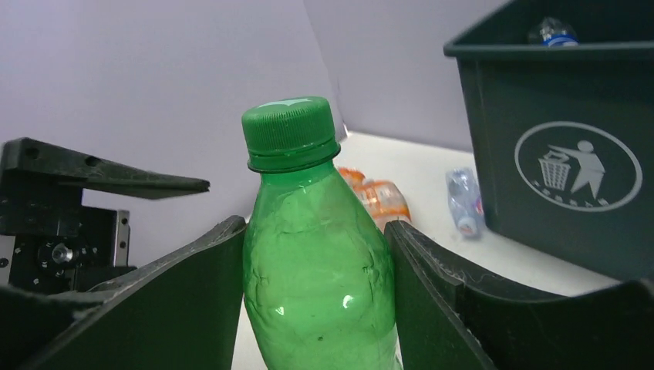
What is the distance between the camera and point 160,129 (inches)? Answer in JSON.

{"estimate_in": 28.4}

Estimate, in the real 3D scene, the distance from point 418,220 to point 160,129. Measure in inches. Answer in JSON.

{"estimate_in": 22.8}

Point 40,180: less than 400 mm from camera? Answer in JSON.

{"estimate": true}

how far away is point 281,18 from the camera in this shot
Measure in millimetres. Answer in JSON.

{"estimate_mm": 852}

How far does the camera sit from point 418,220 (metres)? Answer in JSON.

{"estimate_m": 0.680}

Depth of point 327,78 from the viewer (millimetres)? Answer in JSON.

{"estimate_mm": 1000}

